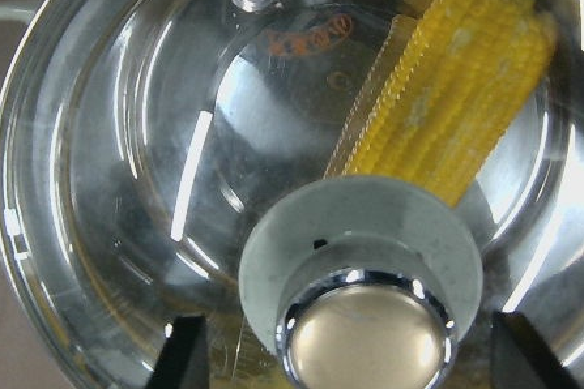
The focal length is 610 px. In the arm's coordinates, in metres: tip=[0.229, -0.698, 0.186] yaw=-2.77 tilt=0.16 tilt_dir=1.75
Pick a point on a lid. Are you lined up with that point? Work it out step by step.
Lid: pixel (204, 69)
Spot straight below the gripper: (346, 337)
Offset right in the picture ~ -0.060 m
Offset up in the picture ~ 0.048 m
Picture right, in the arm's axes = (cos(yaw), sin(yaw)) = (cos(-2.77), sin(-2.77)) = (-0.932, -0.363)
Picture up, in the arm's axes = (-sin(yaw), cos(yaw)) = (0.363, -0.932)
Move = offset right * picture right + offset up * picture up = -0.060 * (-0.932, -0.363) + 0.048 * (0.363, -0.932) = (0.073, -0.023) m
Target = tip + move = (0.229, -0.698) + (0.073, -0.023) = (0.302, -0.721) m
Length of the move = sqrt(0.073**2 + (-0.023)**2) = 0.077 m
Lined up (within 0.02 m)? 0.077 >= 0.02, so no
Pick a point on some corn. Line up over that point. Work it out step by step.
Corn: pixel (477, 52)
Spot straight below the gripper: (346, 337)
Offset right in the picture ~ 0.052 m
Offset up in the picture ~ 0.061 m
Picture right, in the arm's axes = (cos(yaw), sin(yaw)) = (cos(-2.77), sin(-2.77)) = (-0.932, -0.363)
Picture up, in the arm's axes = (-sin(yaw), cos(yaw)) = (0.363, -0.932)
Move = offset right * picture right + offset up * picture up = 0.052 * (-0.932, -0.363) + 0.061 * (0.363, -0.932) = (-0.026, -0.076) m
Target = tip + move = (0.229, -0.698) + (-0.026, -0.076) = (0.203, -0.774) m
Length of the move = sqrt((-0.026)**2 + (-0.076)**2) = 0.080 m
Already lined up (within 0.02 m)? 0.080 >= 0.02, so no
